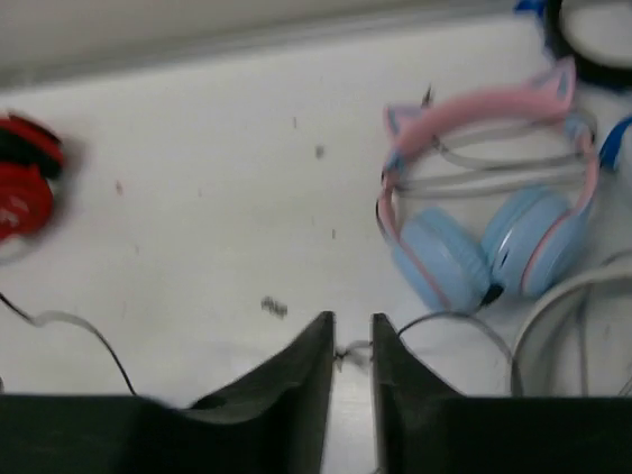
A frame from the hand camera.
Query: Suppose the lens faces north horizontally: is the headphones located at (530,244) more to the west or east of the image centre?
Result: east
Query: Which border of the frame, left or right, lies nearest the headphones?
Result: right
